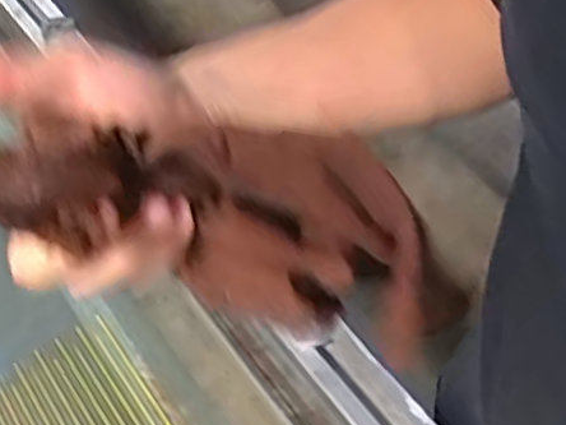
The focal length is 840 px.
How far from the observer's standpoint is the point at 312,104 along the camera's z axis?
44.8 cm

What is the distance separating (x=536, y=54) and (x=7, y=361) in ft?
1.999

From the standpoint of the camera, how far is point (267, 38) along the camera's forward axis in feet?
1.507

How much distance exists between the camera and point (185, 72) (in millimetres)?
432

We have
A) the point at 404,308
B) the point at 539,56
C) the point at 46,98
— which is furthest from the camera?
the point at 404,308

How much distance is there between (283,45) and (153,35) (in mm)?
1991

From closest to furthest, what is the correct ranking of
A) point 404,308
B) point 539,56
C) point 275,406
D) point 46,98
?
point 539,56
point 46,98
point 404,308
point 275,406

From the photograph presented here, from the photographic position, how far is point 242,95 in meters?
0.439

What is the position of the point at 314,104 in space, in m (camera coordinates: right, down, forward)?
(0.017, -0.058, 0.448)

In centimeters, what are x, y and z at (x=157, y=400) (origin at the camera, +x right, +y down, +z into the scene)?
(-10.5, 15.7, 70.6)

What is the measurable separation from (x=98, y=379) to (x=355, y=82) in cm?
38.5

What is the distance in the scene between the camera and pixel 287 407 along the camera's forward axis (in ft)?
2.262

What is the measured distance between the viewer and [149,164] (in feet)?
1.140

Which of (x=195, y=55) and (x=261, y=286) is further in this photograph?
(x=195, y=55)

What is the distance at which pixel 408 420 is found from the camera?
25.67 inches

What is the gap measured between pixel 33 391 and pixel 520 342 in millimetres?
439

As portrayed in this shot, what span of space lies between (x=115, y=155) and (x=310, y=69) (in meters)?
0.156

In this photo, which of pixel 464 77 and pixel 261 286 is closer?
pixel 261 286

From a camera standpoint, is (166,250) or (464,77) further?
(464,77)

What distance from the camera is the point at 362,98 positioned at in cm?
45.6

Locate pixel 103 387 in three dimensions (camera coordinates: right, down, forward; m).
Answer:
(-0.150, 0.147, 0.709)

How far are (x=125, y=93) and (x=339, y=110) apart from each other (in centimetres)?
12.3

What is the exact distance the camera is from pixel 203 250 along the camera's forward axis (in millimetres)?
379
